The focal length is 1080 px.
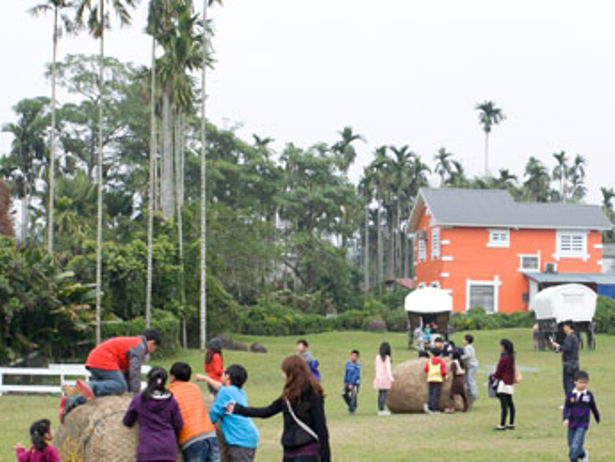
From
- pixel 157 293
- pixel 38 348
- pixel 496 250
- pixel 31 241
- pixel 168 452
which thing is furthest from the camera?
pixel 496 250

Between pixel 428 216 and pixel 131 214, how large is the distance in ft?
58.8

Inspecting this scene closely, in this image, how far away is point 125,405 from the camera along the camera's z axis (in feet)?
35.9

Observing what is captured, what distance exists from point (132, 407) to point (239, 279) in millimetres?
47741

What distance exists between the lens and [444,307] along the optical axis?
45.5 m

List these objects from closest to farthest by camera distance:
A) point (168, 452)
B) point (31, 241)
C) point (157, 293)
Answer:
1. point (168, 452)
2. point (157, 293)
3. point (31, 241)

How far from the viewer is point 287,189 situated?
261 ft

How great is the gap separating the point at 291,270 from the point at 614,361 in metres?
37.1

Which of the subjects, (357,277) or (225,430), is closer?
(225,430)

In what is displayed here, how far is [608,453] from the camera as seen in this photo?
15.3 m

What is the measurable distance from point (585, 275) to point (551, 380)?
113 feet

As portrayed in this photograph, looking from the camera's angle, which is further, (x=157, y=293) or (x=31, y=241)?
(x=31, y=241)

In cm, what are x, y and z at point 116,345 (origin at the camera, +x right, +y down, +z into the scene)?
(-201, 122, 1186)

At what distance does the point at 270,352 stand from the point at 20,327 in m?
14.3

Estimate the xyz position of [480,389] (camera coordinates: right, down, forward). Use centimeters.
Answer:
(474, 436, 2935)

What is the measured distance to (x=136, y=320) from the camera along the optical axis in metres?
43.2

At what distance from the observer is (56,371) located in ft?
90.2

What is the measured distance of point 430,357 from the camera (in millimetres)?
22915

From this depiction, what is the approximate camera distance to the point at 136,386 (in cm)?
1187

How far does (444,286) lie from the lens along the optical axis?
63.4 meters

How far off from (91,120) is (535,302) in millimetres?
38397

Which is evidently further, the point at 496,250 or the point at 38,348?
the point at 496,250

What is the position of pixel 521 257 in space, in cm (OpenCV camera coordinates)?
(1289, 162, 6436)
